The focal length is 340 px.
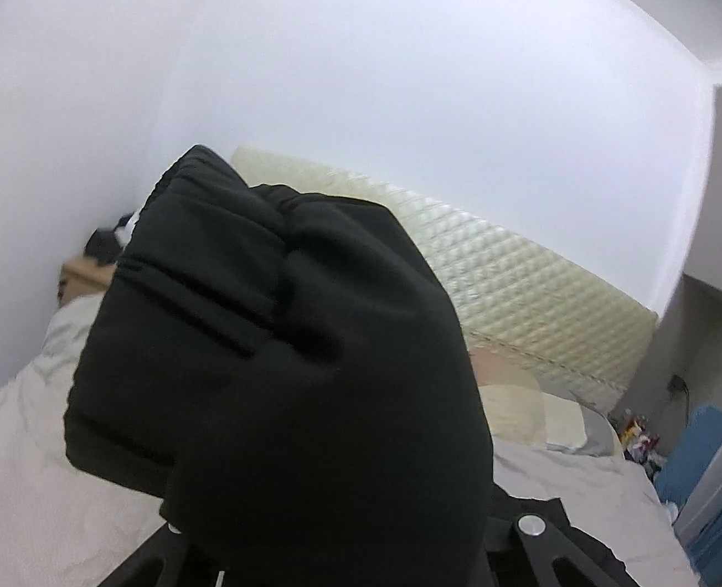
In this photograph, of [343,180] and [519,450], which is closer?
[519,450]

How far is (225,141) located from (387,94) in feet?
1.99

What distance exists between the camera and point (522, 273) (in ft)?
3.42

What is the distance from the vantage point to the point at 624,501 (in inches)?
23.14

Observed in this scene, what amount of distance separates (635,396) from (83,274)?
2226 mm

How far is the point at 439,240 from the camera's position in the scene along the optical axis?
41.68 inches

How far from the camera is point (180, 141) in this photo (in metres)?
1.14

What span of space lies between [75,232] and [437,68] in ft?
4.58

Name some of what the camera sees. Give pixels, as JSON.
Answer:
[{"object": "elasticated cuff", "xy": [280, 387]}]

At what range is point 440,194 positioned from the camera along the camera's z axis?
1.08m

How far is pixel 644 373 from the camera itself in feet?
3.49

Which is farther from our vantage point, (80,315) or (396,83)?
(396,83)

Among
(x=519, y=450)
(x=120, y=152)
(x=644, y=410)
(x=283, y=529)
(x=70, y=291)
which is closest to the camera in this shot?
(x=283, y=529)

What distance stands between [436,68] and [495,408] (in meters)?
1.12

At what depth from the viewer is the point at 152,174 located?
118.7 cm

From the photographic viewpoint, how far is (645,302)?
1070 mm

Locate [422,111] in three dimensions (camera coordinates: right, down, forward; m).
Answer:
(0.206, -0.622, 1.025)

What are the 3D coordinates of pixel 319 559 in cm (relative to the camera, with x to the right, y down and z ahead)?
(-0.8, 4.9, 4.9)
